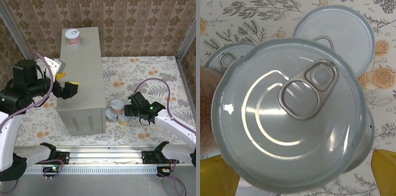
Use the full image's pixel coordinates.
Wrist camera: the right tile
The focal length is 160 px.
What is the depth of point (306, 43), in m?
0.083
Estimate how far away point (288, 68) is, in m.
0.079
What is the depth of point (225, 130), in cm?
7.2
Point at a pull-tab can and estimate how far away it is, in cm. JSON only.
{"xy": [291, 110], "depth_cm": 7.6}
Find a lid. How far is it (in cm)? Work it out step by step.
Position in the image: (336, 34)
Edges: (308, 13), (373, 54)
Apparent span = √((373 − 308)² + (54 − 13)²) = 77 px
Physical span ≈ 7.0 cm
Depth = focal length × physical span / apparent span = 160 × 7.0 / 77 = 14.5 cm
